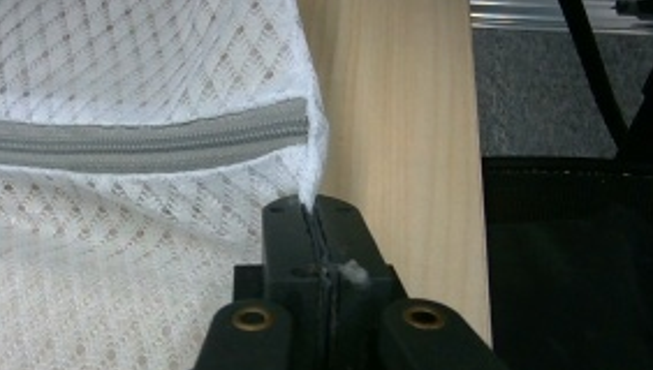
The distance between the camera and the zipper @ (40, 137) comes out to 14 cm.
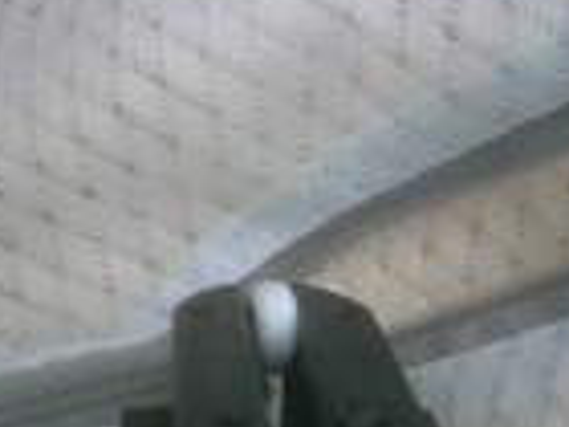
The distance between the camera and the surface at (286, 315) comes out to 9 cm.
